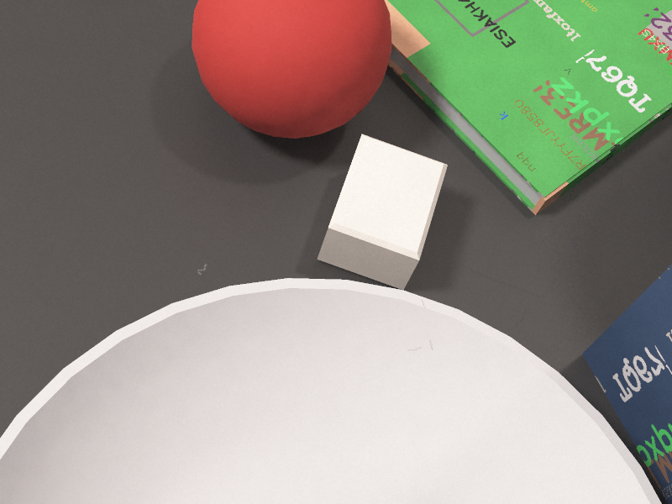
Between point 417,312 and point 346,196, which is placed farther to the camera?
point 346,196

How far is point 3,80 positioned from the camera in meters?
0.331

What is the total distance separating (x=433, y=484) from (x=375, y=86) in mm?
121

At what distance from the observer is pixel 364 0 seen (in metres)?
0.305

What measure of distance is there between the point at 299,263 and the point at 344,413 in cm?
5.4

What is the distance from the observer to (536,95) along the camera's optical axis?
35.5cm

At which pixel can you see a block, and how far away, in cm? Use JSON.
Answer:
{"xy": [383, 212], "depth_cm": 30.6}

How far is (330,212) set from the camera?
1.083 ft

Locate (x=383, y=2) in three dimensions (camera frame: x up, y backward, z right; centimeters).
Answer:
(7.6, -31.4, 1.4)

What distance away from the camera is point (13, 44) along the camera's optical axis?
339 mm

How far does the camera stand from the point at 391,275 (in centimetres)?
31.5

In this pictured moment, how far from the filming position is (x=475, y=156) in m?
0.351

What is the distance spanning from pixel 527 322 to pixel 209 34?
0.131m

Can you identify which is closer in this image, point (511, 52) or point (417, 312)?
point (417, 312)

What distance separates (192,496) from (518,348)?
0.096 m

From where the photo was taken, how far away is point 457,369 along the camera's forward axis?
0.286 metres

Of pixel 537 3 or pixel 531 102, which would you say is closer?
pixel 531 102

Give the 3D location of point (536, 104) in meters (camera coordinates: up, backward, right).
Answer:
(0.050, -0.353, 0.069)
